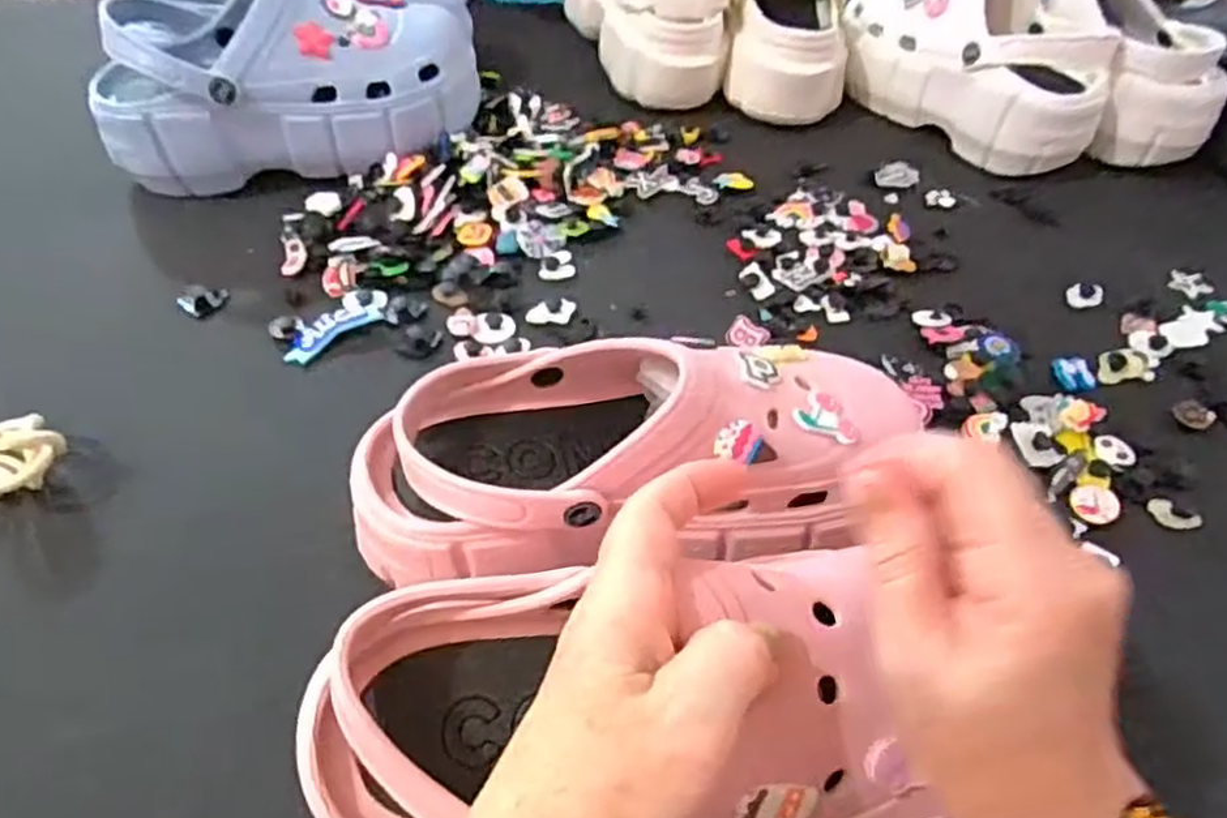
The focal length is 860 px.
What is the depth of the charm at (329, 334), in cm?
52.2
